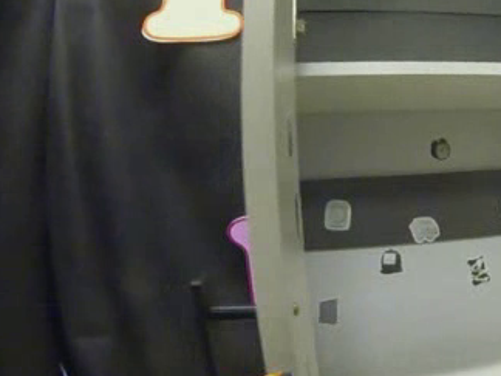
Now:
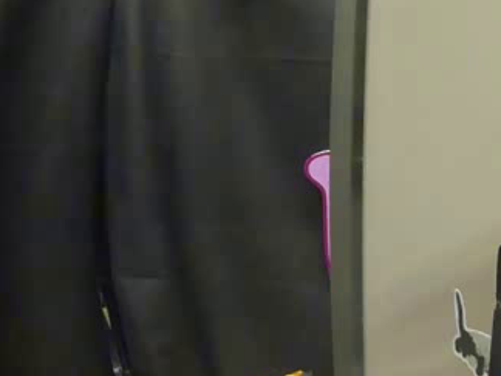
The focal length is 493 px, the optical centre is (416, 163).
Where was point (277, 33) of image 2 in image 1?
[193, 115]
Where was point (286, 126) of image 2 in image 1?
[207, 200]
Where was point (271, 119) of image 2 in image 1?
[193, 194]
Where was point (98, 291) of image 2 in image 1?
[55, 347]
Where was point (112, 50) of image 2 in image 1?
[50, 131]
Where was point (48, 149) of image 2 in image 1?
[5, 222]
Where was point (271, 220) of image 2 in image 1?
[202, 284]
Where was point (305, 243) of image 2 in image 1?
[235, 303]
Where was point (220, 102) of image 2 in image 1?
[146, 177]
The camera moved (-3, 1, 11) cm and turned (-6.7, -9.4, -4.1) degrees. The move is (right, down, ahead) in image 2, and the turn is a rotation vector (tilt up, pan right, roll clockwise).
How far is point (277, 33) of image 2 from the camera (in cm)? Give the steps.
Match in image 1: (193, 115)
Lens distortion: too large to triangulate
Depth by eye: about 66.2 cm
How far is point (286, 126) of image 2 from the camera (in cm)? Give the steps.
Match in image 1: (207, 200)
Lens distortion: too large to triangulate
Depth by eye: about 66.8 cm
